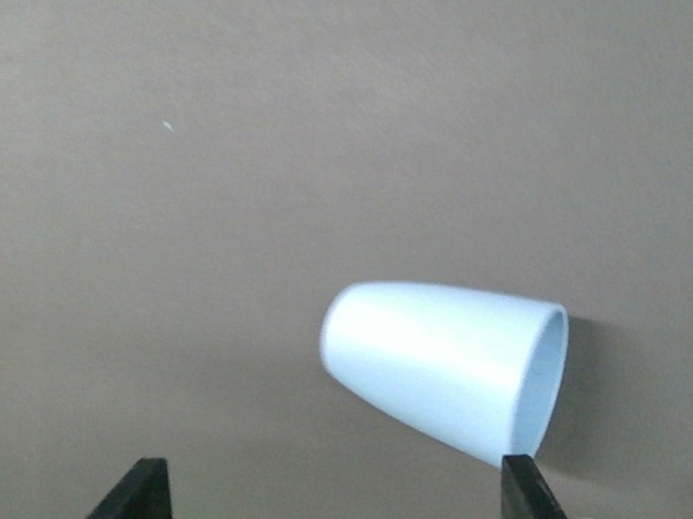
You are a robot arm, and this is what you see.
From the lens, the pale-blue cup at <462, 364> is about 23.7 centimetres away.
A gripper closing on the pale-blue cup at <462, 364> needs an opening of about 7.1 centimetres.
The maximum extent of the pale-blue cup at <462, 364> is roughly 11.7 centimetres.
